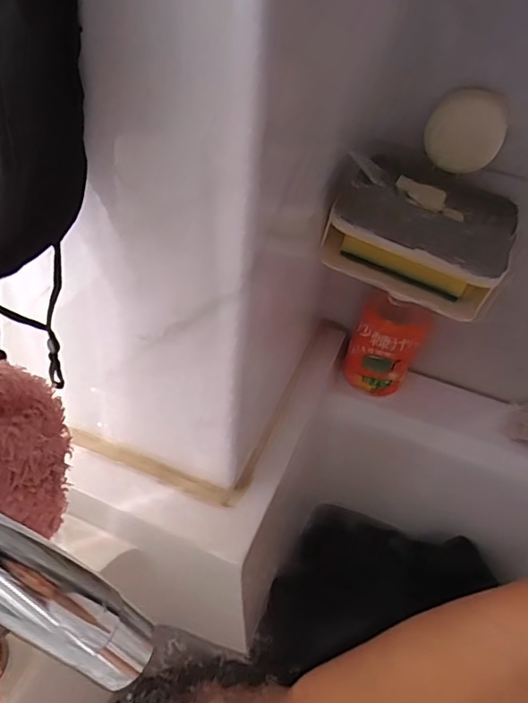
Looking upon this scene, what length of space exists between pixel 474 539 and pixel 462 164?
37.7 cm

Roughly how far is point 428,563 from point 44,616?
1.569 ft

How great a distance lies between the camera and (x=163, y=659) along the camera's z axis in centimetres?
49.6

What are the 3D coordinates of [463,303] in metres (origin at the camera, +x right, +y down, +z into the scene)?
(0.152, -0.036, 0.402)

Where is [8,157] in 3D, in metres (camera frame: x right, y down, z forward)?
(-0.098, -0.074, 0.202)

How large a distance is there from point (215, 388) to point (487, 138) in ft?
0.895

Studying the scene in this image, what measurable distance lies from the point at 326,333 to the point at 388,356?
3.54 inches

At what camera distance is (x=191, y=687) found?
18.78 inches

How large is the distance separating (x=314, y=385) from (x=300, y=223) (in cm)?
18.5

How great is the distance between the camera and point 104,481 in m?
0.432

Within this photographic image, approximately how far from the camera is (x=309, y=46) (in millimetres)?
429

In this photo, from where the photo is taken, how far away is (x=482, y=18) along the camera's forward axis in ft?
1.097

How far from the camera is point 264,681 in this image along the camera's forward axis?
0.469 meters

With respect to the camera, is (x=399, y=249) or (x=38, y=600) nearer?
(x=38, y=600)

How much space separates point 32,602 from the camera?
0.137 meters

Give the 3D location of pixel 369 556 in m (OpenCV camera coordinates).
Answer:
(0.110, 0.215, 0.552)

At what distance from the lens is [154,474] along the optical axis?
0.437 meters

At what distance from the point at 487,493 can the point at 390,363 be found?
0.165m

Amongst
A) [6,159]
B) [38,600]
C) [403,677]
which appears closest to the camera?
[38,600]

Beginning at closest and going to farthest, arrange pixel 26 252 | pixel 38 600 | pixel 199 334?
1. pixel 38 600
2. pixel 26 252
3. pixel 199 334

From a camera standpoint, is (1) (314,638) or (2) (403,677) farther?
(1) (314,638)

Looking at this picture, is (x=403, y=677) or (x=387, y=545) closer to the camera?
(x=403, y=677)

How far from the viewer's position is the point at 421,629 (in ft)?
1.254
